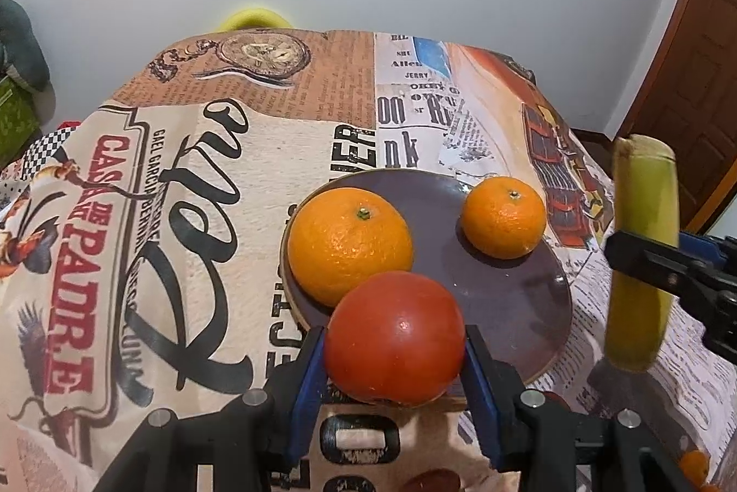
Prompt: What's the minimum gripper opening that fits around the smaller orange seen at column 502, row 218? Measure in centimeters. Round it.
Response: about 6 cm

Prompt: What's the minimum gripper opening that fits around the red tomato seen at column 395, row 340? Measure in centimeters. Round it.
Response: about 4 cm

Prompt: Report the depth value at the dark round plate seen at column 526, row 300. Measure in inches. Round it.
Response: about 9 in

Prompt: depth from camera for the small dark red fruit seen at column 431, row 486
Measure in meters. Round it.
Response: about 0.13 m

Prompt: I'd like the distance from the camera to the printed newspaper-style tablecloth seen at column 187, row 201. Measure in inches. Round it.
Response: about 8 in

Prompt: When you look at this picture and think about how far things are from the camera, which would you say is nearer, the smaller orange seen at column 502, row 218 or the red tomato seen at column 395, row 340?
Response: the red tomato

